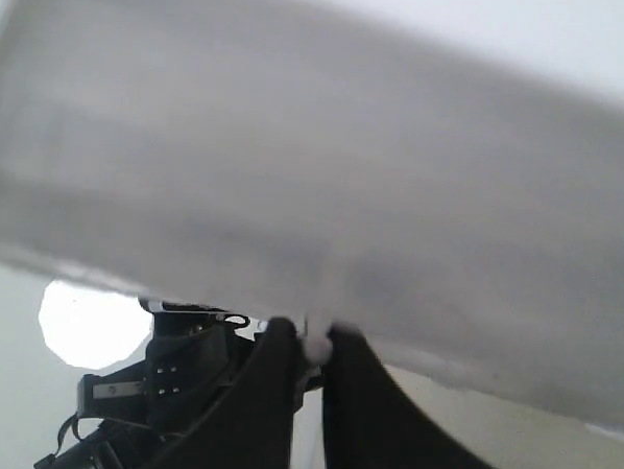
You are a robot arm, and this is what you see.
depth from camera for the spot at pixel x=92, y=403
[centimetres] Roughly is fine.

~30cm

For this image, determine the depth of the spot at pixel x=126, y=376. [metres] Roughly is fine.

~0.31m

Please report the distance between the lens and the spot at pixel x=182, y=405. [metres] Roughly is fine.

~0.30m

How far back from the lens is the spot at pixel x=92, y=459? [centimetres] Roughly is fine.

~41cm

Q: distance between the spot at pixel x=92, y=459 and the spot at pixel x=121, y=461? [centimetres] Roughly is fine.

~2cm

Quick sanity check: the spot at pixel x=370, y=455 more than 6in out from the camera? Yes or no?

no

